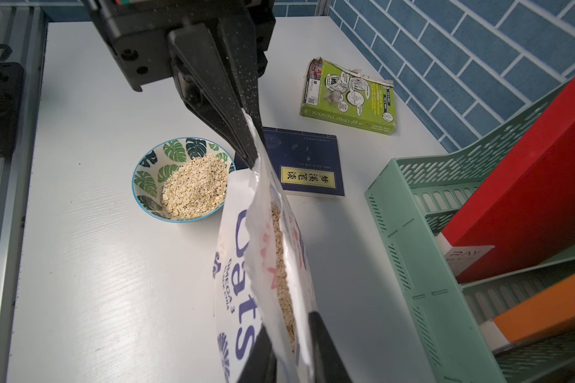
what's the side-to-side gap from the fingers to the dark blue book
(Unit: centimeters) right by 2.9
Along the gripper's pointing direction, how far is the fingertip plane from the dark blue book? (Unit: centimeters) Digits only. 32.2
